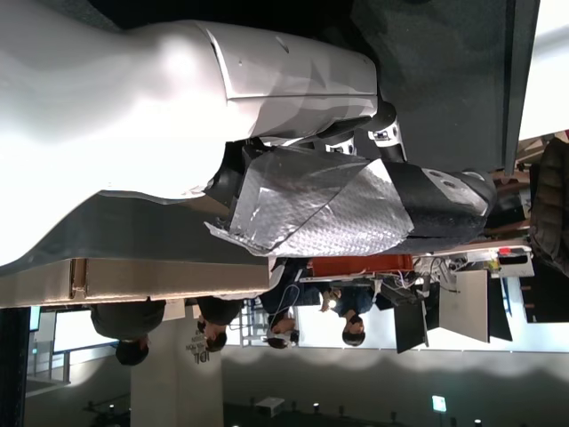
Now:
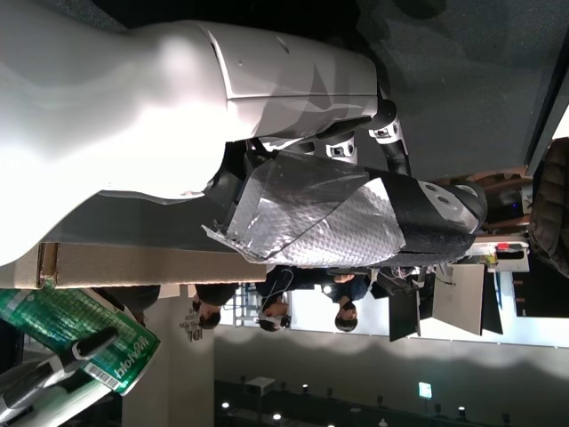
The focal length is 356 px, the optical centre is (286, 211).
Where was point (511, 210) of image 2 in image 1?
[511, 214]
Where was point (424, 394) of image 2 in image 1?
[438, 408]
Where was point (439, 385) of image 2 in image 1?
[453, 398]
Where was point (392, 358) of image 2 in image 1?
[403, 372]
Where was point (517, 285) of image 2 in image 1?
[525, 290]
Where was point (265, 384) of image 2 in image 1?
[275, 405]
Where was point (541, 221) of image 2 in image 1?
[542, 224]
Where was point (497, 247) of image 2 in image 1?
[499, 252]
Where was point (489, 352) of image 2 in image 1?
[502, 361]
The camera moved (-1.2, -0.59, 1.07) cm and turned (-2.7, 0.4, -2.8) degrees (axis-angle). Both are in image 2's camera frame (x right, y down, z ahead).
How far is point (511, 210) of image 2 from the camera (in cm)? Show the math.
Same point in image 1: (511, 214)
Lens distortion: small
Without the rotation = (511, 214) rotated by (2.7, -0.4, 2.8) degrees = (508, 208)
Shift in x = 508 - 511 = -3 px, too small to triangulate
Depth by eye ≈ 198.2 cm
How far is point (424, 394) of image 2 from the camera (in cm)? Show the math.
Same point in image 1: (438, 408)
Lens distortion: small
Without the rotation = (438, 408) rotated by (2.7, -0.4, 2.8) degrees = (422, 393)
Shift in x = 422 - 424 = -2 px, too small to triangulate
Depth by eye ≈ 334.0 cm
